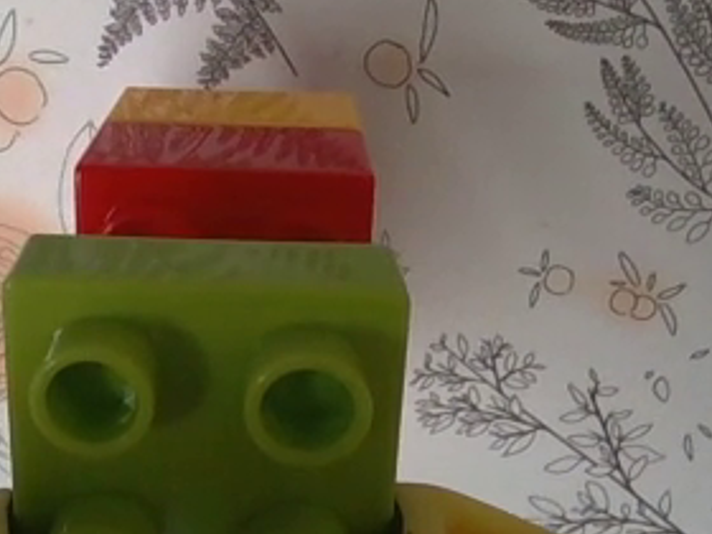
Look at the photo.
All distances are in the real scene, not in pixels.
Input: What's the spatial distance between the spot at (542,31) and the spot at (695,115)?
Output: roughly 1.2 inches
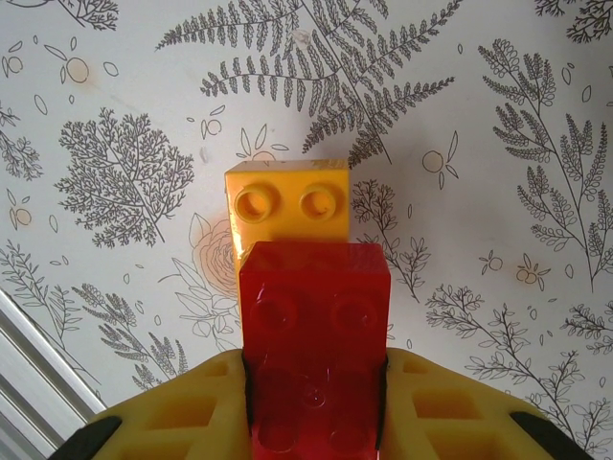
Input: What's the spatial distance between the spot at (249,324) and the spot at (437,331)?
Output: roughly 4.4 inches
